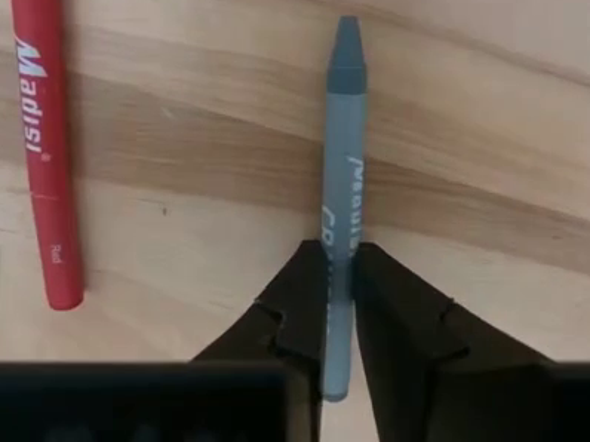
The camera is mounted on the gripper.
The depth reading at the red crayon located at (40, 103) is 0.094 meters.
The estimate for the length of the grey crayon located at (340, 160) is 0.082 meters.
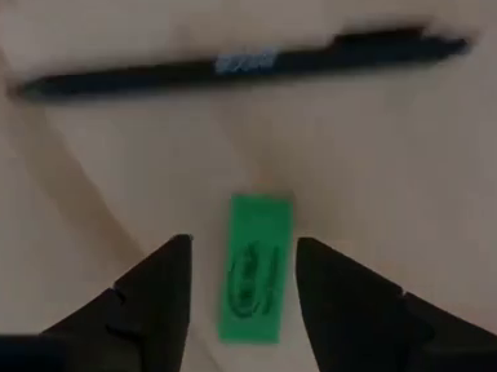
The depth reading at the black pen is 0.132 meters.
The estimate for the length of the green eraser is 0.051 meters.
